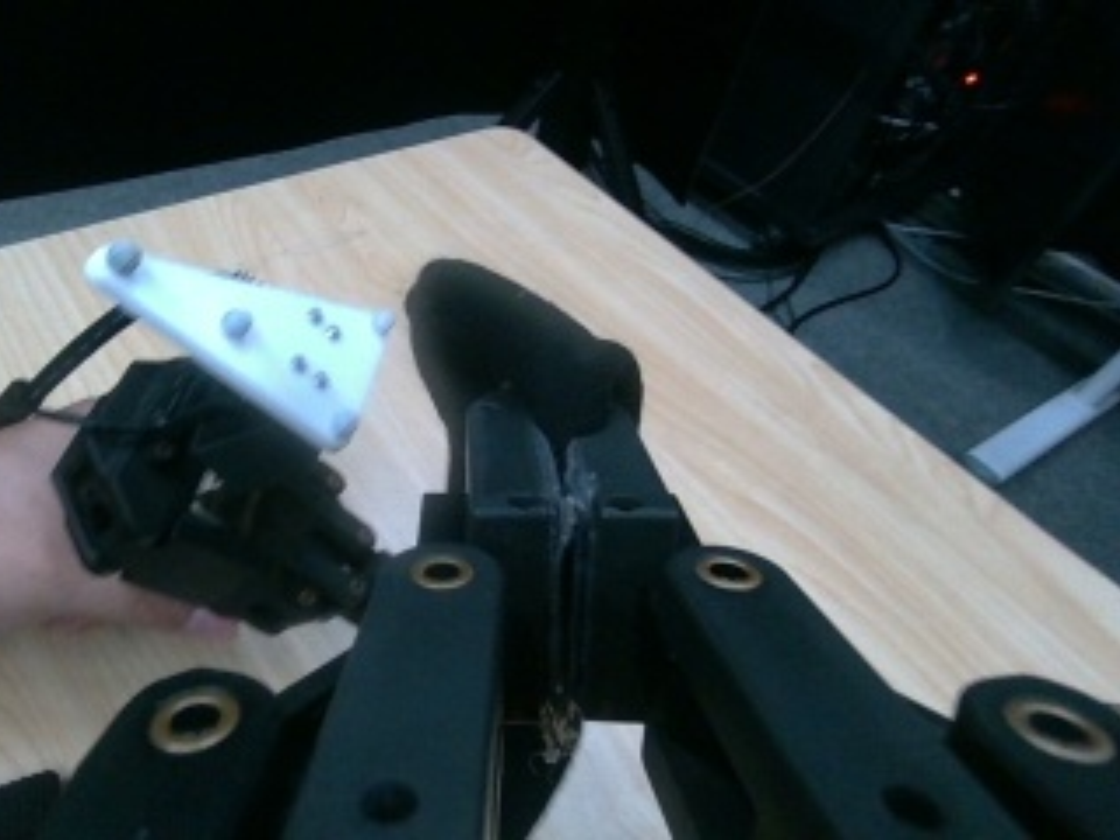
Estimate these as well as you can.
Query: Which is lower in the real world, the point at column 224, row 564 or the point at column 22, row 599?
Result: point at column 22, row 599
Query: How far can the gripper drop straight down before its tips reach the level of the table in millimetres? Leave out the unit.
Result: 213
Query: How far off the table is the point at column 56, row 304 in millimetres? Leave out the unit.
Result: 0
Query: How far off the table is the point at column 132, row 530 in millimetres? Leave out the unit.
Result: 123
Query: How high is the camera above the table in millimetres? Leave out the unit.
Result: 299
